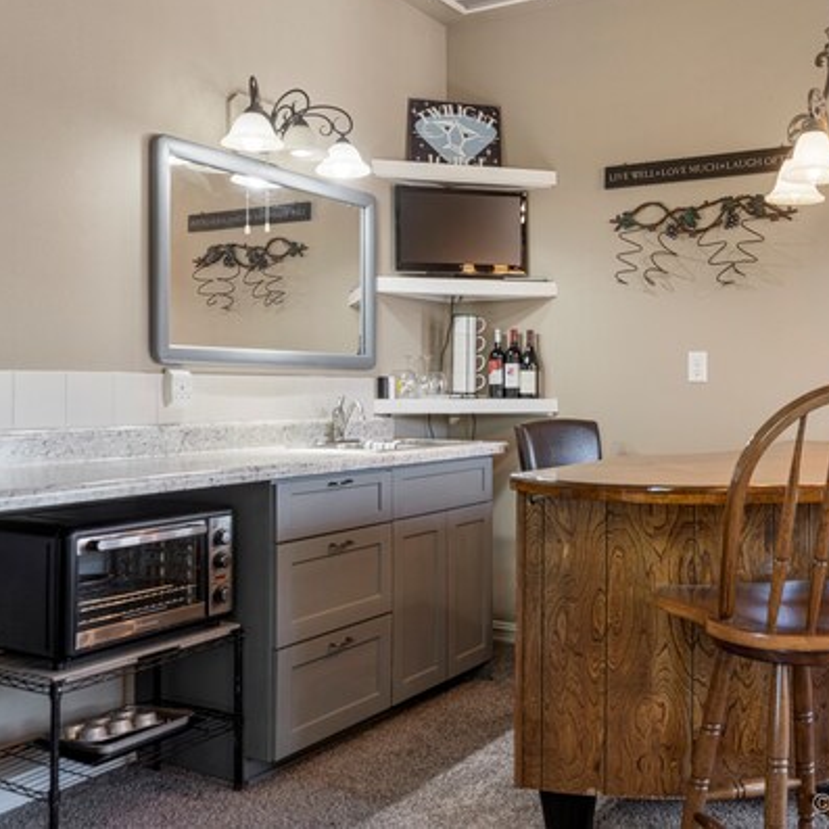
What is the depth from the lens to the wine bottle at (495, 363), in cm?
386.3
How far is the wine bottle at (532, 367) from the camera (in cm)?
387.9
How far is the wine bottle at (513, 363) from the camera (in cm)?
384.8
